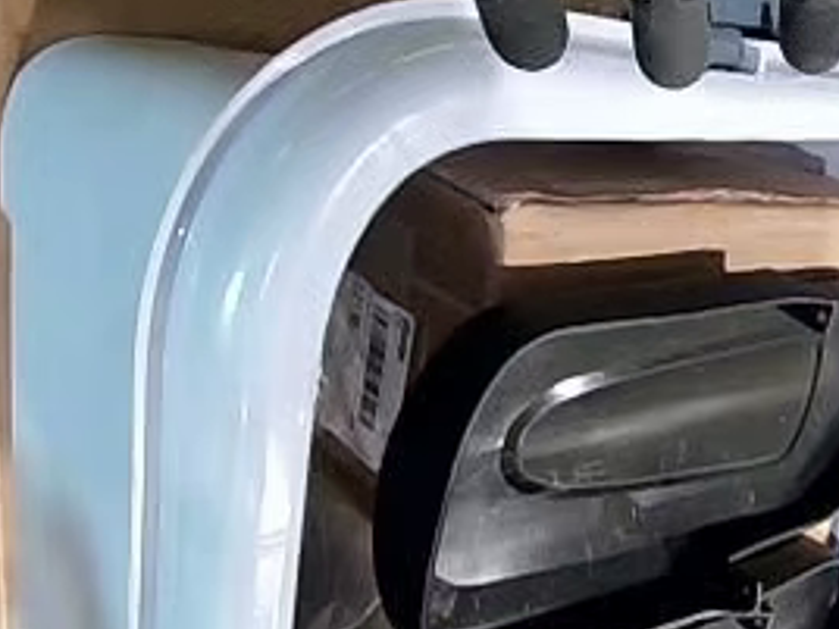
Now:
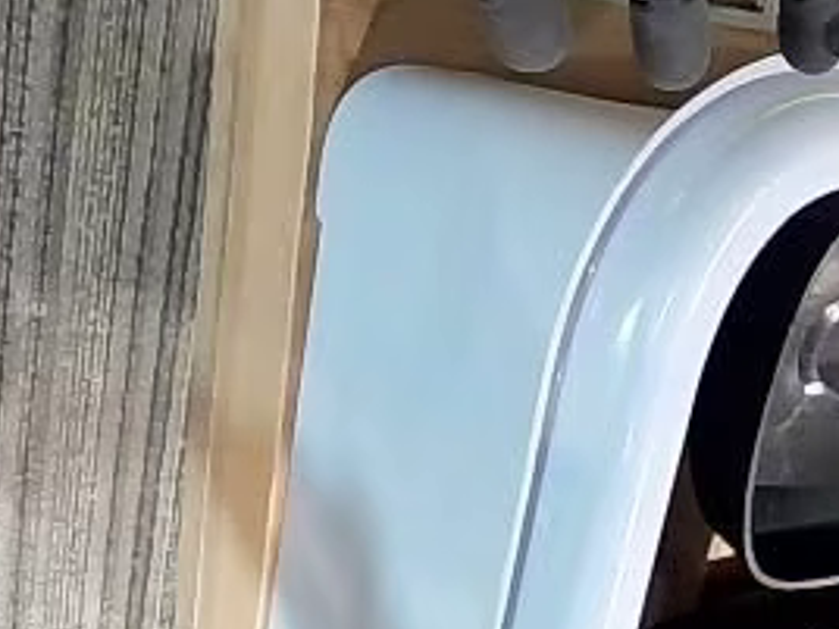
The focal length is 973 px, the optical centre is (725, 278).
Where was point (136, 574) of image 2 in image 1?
out of view
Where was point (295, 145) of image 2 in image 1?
out of view
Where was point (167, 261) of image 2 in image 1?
out of view
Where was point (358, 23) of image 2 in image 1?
out of view
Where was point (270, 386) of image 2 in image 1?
out of view
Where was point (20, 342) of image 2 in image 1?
out of view
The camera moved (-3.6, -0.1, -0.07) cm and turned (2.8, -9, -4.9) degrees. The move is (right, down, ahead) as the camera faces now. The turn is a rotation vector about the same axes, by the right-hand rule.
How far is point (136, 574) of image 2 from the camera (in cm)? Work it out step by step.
In image 1: out of view, so can't triangulate
Depth ≈ 59.0 cm
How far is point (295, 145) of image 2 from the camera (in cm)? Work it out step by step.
In image 1: out of view, so can't triangulate
Depth ≈ 39.7 cm
